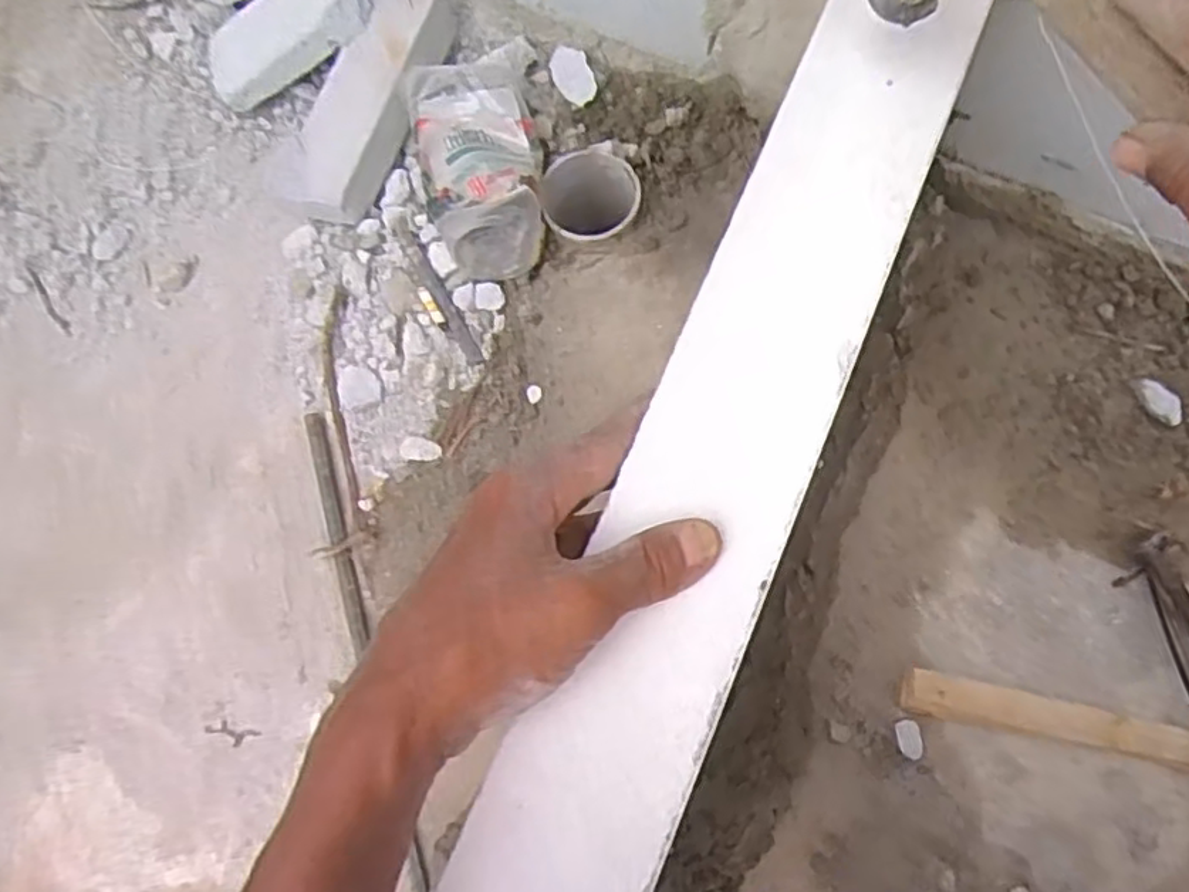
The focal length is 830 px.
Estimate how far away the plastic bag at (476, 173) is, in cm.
61.6
